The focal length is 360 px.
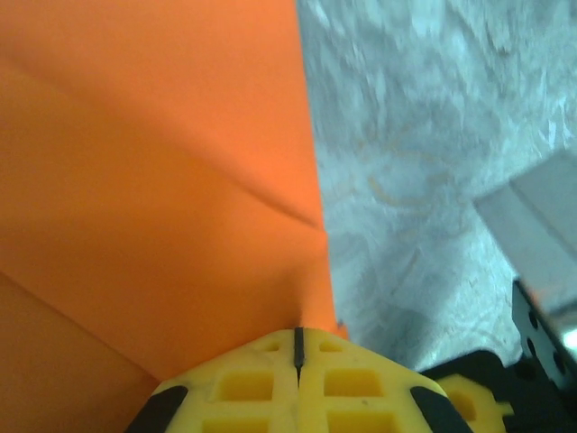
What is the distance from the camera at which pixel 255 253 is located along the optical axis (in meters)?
0.082

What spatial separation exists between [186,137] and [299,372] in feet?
0.160

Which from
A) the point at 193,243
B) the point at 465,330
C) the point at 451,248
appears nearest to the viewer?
the point at 193,243

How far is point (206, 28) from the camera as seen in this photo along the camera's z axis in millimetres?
64

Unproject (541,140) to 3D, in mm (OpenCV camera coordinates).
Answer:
(186, -58, 262)

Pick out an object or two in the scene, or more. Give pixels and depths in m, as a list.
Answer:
- creased bright orange paper sheet (153, 180): 0.063 m

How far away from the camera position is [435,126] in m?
0.136

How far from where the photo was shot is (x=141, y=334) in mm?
66

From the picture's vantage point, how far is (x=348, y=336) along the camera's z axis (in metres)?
0.118

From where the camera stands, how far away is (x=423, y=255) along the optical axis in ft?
0.487

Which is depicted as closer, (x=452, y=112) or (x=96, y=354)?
(x=96, y=354)

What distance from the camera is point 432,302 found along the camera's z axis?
0.165 meters

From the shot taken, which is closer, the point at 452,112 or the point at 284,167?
the point at 284,167

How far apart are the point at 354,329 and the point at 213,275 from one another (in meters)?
0.064

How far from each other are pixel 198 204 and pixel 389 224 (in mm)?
75

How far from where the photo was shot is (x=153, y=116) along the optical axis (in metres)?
0.060

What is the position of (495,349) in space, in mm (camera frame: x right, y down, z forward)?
(160, 104, 276)
